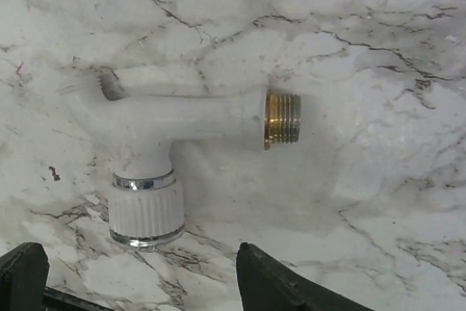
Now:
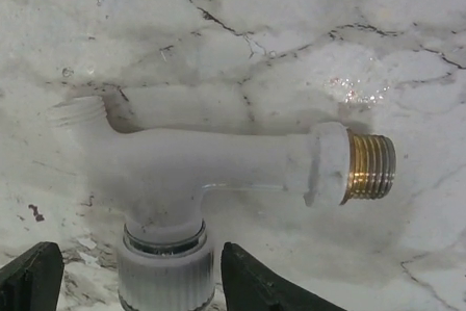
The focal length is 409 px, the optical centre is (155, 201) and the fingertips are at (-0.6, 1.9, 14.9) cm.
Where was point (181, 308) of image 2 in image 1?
[152, 232]
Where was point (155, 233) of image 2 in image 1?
[132, 171]
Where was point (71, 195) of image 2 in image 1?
[79, 157]
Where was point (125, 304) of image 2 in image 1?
[112, 232]
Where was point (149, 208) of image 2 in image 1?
[128, 151]
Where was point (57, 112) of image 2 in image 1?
[65, 82]
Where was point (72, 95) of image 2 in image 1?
[79, 75]
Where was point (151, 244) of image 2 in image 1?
[129, 180]
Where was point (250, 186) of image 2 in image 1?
[201, 135]
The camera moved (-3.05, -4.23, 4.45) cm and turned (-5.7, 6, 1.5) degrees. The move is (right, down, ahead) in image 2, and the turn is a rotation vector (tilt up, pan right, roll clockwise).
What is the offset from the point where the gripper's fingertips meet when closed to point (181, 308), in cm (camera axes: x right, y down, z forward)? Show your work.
Match in image 1: (152, 232)
Lens distortion: small
Without the rotation = (152, 232) rotated by (5.7, -6, -1.5) degrees = (109, 192)
Parallax in y = 192 − 308 = -116 px
Pixels from centre = 192 − 201 = -9 px
Depth = (focal length × move down − pixels from centre × move ahead) ÷ parallax = (409 × (-4.23) − (-9) × 4.45) ÷ (-116) = (-1730.07 − (-40.05)) ÷ (-116) = -1690.02 ÷ (-116) = 14.6 cm
Right of the camera = (x − centre x) × depth ÷ focal length = (181 − 155) × 14.6 ÷ 409 = 0.9 cm
Down from the camera = (y − centre y) × depth ÷ focal length = (308 − 201) × 14.6 ÷ 409 = 3.8 cm
From the fingertips = (right, down, depth) − fingertips = (0.9, 3.8, 14.6) − (-0.6, 1.9, 14.9) = (1.5, 1.9, -0.3) cm
If I closed now, would that point be between the fingertips? maybe
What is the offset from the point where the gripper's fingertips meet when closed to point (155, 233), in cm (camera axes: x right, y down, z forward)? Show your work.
Match in image 1: (132, 171)
Lens distortion: small
Without the rotation = (132, 171) rotated by (5.7, -6, -1.5) degrees = (87, 130)
Parallax in y = 130 − 233 = -103 px
Pixels from centre = 130 − 201 = -71 px
Depth = (focal length × move down − pixels from centre × move ahead) ÷ parallax = (409 × (-4.23) − (-71) × 4.45) ÷ (-103) = (-1730.07 − (-315.95)) ÷ (-103) = -1414.12 ÷ (-103) = 13.7 cm
Right of the camera = (x − centre x) × depth ÷ focal length = (155 − 155) × 13.7 ÷ 409 = 0.0 cm
Down from the camera = (y − centre y) × depth ÷ focal length = (233 − 201) × 13.7 ÷ 409 = 1.1 cm
From the fingertips = (right, down, depth) − fingertips = (0.0, 1.1, 13.7) − (-0.6, 1.9, 14.9) = (0.6, -0.8, -1.2) cm
If I closed now, would that point be between the fingertips? maybe
